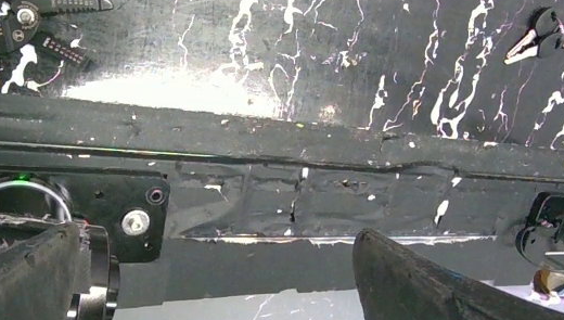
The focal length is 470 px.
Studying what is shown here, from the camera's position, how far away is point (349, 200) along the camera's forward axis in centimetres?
42.1

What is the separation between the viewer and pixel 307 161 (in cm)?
38.7

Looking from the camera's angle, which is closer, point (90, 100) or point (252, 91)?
point (90, 100)

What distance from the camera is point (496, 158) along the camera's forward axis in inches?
19.20

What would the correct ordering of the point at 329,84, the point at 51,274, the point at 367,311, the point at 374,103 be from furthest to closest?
the point at 374,103 → the point at 329,84 → the point at 367,311 → the point at 51,274

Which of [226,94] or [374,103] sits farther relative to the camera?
[374,103]

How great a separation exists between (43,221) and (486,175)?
1.393 feet

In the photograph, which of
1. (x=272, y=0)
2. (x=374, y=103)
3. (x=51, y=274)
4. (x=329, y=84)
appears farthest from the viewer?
(x=374, y=103)

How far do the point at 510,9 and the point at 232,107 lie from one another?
256 mm

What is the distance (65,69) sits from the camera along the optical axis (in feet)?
0.907

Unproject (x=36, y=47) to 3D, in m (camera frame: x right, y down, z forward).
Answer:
(-0.144, -0.067, 0.261)

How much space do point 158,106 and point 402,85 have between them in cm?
20.1

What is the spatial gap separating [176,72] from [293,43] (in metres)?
0.088

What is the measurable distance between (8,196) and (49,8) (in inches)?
4.34

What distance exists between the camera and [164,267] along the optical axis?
1.165ft

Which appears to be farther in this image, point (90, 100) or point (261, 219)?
point (261, 219)

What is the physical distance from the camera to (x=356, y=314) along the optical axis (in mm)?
473

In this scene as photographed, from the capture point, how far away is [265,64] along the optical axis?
0.336 meters

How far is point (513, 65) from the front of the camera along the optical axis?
17.62 inches

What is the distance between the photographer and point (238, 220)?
14.73 inches

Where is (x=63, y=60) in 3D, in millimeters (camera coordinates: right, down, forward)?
(-132, -61, 271)

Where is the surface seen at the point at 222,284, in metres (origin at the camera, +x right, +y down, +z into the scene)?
(-0.050, 0.104, 0.385)

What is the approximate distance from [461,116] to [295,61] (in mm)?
179
